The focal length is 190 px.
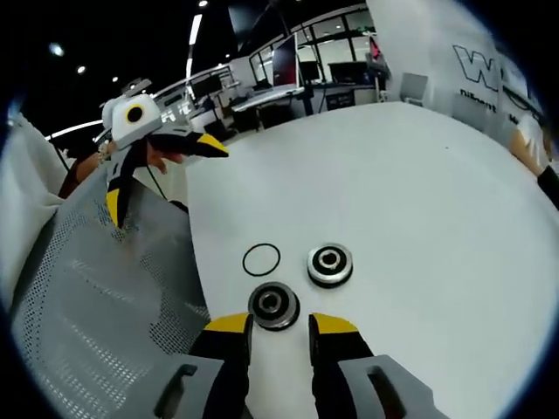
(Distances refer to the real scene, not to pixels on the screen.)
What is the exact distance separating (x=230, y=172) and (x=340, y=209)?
25.7 cm

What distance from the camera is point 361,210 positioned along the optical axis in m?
0.22

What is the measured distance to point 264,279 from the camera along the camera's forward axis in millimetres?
183

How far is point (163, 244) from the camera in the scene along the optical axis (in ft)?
0.73

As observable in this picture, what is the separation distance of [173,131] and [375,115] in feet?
2.15

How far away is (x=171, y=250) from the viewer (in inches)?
9.04

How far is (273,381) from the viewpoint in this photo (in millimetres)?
109

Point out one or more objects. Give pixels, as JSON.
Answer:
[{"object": "loose black rubber ring", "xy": [262, 259]}]

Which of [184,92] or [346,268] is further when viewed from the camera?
[184,92]

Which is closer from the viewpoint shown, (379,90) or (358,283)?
(358,283)

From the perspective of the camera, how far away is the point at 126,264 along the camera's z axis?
0.15 metres

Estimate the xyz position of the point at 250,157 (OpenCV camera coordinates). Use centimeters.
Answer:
(-7.5, -15.6, 41.7)

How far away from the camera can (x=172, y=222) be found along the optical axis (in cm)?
27.0

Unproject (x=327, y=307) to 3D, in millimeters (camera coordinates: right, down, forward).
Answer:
(41, 75, 149)

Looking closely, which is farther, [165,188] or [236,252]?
[165,188]

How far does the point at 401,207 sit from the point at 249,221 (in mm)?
210

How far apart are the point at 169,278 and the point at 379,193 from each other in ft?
1.00

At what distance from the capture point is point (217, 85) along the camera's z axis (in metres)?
2.58
